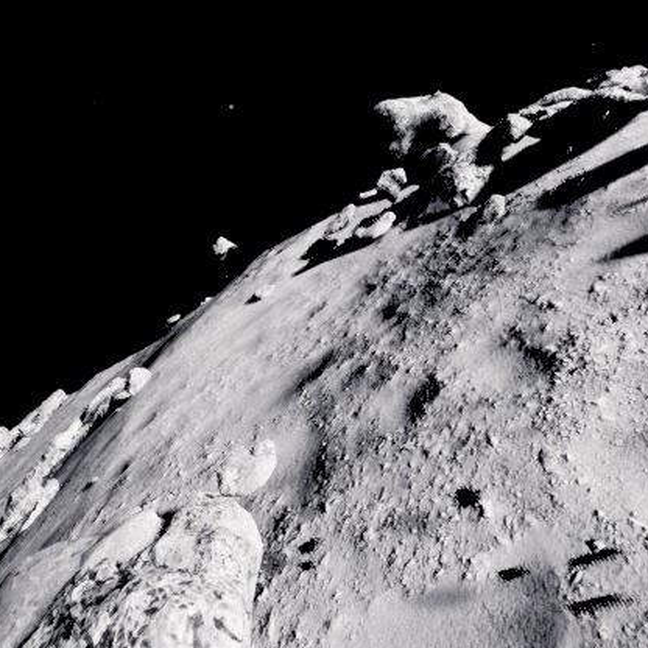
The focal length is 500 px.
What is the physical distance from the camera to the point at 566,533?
295 cm

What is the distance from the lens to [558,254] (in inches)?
229

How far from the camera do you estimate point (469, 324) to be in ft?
18.1

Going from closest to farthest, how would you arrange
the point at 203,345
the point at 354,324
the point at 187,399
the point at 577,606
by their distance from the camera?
the point at 577,606 → the point at 354,324 → the point at 187,399 → the point at 203,345

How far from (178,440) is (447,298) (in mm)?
3903

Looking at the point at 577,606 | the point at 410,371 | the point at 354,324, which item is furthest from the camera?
the point at 354,324

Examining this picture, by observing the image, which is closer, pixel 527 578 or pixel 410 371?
pixel 527 578

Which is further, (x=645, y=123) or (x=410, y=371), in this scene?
(x=645, y=123)

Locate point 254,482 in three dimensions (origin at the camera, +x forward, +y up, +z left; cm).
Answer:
(385, -116, 54)

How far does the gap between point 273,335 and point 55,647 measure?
5925 millimetres

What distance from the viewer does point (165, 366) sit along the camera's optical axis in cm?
1091

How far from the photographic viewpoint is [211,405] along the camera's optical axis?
7.10 m

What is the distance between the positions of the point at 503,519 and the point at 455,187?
7.28 meters

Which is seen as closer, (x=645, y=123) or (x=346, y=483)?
(x=346, y=483)

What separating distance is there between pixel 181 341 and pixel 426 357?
8249 mm

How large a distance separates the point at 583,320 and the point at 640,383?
104 centimetres

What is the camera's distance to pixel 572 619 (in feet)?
8.48

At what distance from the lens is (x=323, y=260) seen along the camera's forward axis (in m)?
11.8

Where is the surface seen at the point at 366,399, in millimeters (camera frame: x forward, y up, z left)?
(5362, -751, -411)

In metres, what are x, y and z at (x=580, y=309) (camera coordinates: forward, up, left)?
(4.66, 0.16, -2.21)

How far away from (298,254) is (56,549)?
10470 mm

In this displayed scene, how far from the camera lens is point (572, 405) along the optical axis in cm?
370

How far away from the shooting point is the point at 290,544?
4124 mm
